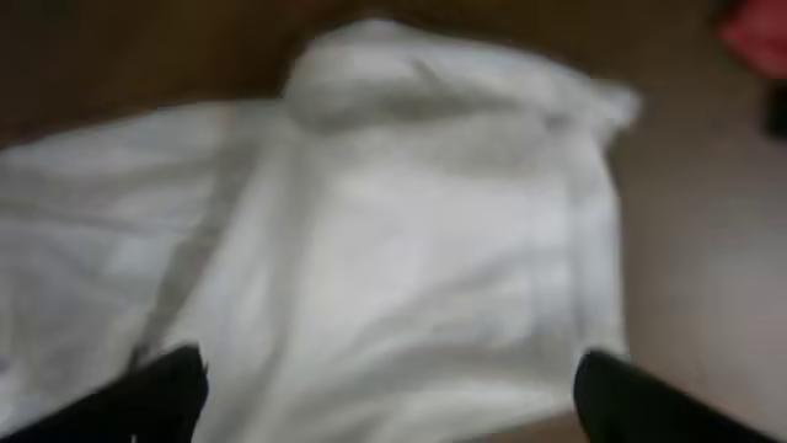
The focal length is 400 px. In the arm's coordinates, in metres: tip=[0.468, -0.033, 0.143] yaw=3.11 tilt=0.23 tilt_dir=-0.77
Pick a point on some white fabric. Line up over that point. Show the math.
White fabric: pixel (446, 259)
Where the gripper would land: (434, 212)
Gap right in the picture ~ 0.008 m
Gap up in the picture ~ -0.028 m
Picture right, in the arm's axes = (cos(yaw), sin(yaw)) = (cos(3.11), sin(3.11)) = (-1.000, 0.032)
Picture up, in the arm's axes = (-sin(yaw), cos(yaw)) = (-0.032, -1.000)
Move = gap right * picture right + gap up * picture up = 0.008 * (-1.000, 0.032) + (-0.028) * (-0.032, -1.000) = (-0.007, 0.028) m
Goal = tip + move = (0.468, -0.033) + (-0.007, 0.028) = (0.461, -0.005) m
Length of the move = sqrt((-0.007)**2 + 0.028**2) = 0.029 m
Lined up before the move (within 0.02 m)? 0.029 >= 0.02, so no
